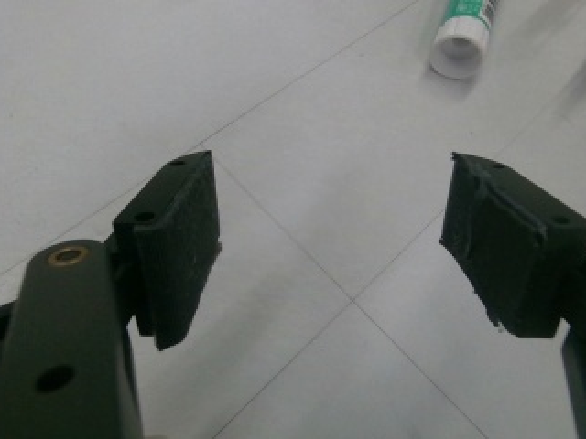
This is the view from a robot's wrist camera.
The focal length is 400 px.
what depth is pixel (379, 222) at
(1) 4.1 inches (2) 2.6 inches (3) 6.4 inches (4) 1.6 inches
3
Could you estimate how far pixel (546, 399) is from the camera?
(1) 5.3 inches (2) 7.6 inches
1
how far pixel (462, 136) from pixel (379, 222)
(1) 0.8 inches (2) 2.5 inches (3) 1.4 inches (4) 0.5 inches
2
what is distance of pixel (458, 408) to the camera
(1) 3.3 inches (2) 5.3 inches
2
